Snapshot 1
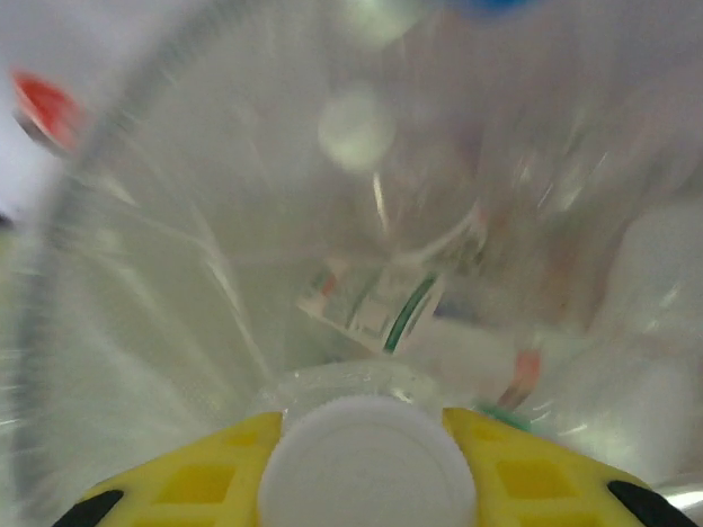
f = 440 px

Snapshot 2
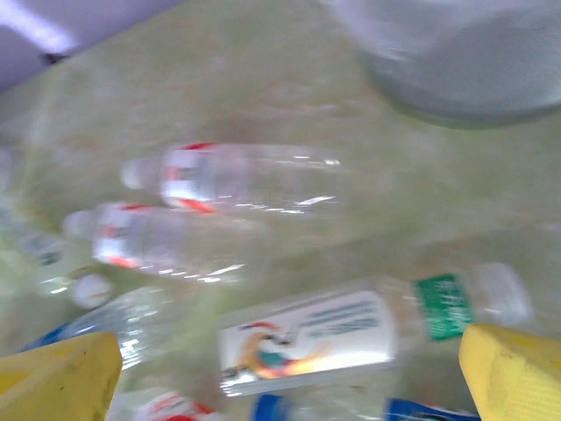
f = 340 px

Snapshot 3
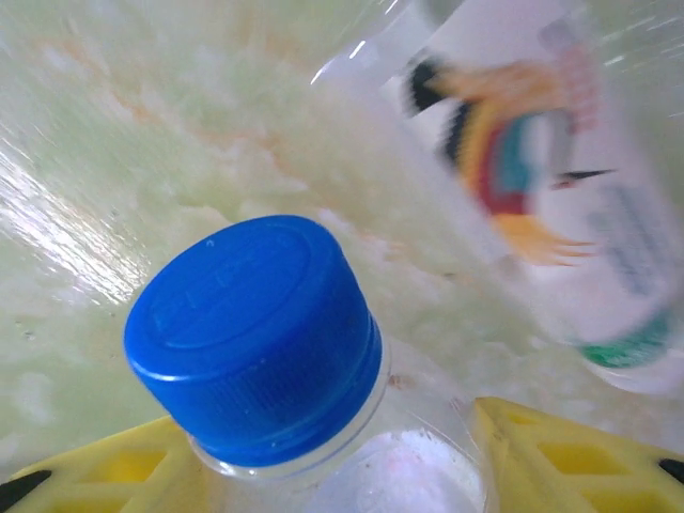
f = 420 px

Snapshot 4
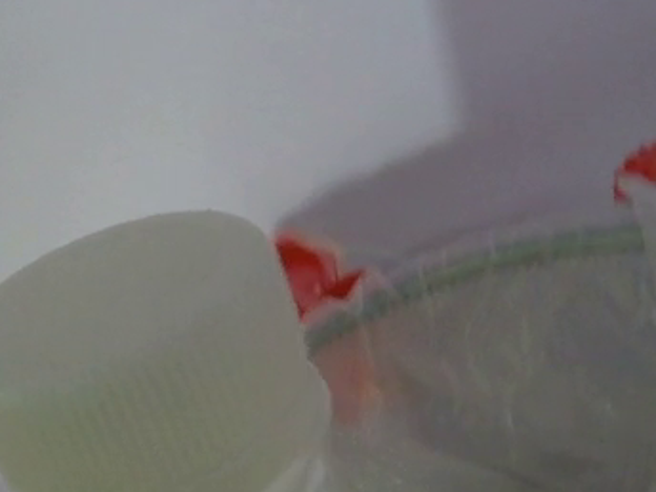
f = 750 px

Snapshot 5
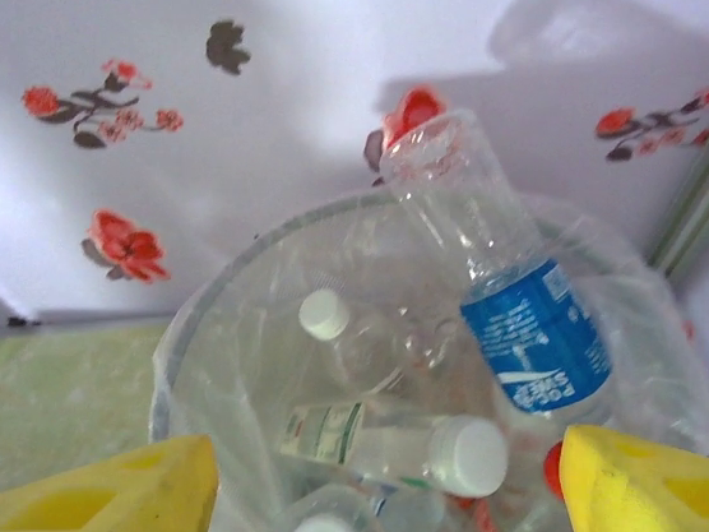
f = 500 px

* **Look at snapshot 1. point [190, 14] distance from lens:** 28.5 cm.
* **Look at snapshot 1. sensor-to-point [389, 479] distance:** 6.2 cm.
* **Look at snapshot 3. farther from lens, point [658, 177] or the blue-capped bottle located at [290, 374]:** Point [658, 177].
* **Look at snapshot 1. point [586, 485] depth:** 6.1 cm.
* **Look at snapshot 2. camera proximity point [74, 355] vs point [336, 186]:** Point [74, 355].
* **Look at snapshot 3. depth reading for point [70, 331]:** 15.3 cm.
